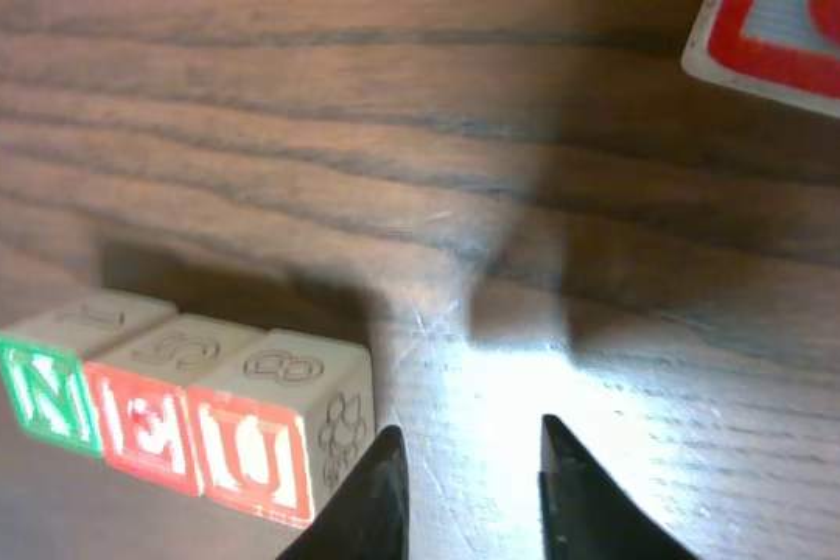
Operator: How much left-right adjustment before the fingers are lined up with the block seen at x=42, y=347 (m)?
Robot: 0.100m to the left
Operator: Homework: in the wrist camera image, how far above or below the gripper axis is the block seen at x=42, y=347 (m)?
Robot: 0.005m up
Operator: What's the along-axis gap between the gripper tips and the block seen at x=42, y=347 (m)?
Robot: around 0.030m
